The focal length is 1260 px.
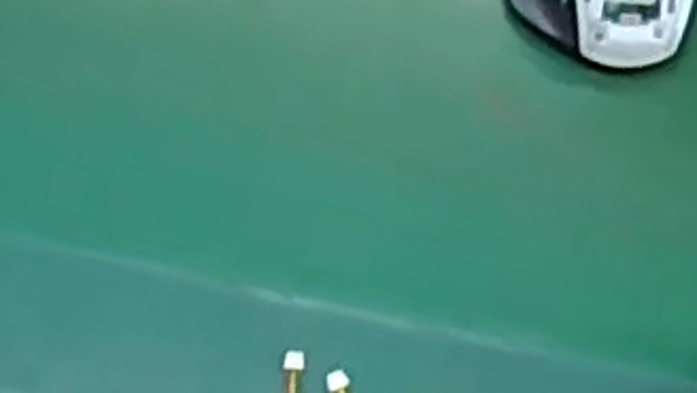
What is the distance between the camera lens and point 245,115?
0.470 m

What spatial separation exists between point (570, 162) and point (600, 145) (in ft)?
0.043

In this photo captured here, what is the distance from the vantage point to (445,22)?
1.599 ft

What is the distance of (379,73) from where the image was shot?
480 mm

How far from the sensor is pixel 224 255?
17.96 inches

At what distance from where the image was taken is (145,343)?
40.1cm

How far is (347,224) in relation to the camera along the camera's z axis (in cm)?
46.7

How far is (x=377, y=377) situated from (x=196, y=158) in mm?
116

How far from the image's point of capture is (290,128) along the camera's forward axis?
47.1cm

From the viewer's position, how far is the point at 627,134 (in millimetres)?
475

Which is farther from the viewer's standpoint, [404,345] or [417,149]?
[417,149]

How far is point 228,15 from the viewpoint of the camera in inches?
19.00

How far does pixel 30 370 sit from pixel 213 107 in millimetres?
125

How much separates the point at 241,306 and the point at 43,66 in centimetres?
12.5

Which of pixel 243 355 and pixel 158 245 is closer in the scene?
pixel 243 355

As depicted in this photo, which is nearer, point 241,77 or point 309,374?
point 309,374

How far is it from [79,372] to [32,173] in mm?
86

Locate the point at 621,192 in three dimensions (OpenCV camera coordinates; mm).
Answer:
(102, -2, 471)

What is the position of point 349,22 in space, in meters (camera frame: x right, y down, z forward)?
(0.000, -0.068, 0.486)

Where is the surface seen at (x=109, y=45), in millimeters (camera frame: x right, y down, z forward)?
(-90, -57, 471)
